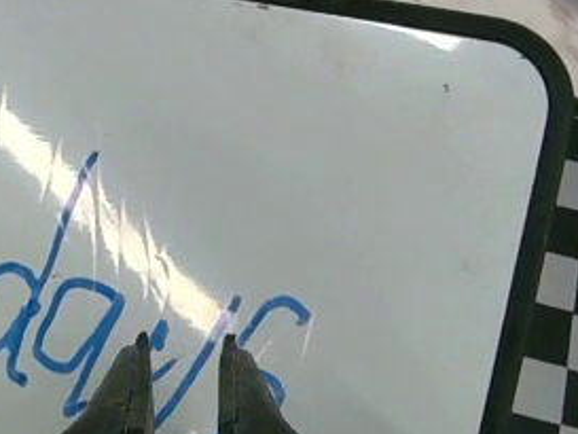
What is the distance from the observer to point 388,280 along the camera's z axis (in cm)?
19.3

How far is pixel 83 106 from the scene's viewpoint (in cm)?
20.8

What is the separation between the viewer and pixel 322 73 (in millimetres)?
205

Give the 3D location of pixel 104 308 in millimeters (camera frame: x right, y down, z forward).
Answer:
(-44, 22, 196)

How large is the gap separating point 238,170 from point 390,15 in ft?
0.17

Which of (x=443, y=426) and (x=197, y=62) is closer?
(x=443, y=426)

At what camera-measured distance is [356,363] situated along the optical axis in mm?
189

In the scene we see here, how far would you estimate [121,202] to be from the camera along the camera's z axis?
0.660 ft

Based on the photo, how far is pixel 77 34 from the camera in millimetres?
212

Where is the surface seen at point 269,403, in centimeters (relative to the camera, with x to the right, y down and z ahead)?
(-0.3, 2.5, 11.0)

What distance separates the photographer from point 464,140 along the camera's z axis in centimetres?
19.9

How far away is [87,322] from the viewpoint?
195mm

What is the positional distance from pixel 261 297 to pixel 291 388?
0.072 ft

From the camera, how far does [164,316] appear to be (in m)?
0.19

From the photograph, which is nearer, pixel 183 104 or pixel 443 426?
pixel 443 426

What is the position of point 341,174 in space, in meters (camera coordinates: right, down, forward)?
(0.012, -0.010, 0.199)

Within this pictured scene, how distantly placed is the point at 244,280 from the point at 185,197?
0.082 feet

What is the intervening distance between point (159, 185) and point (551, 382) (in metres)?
0.38

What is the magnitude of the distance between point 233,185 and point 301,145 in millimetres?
19

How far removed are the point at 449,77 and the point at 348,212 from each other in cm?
4.1
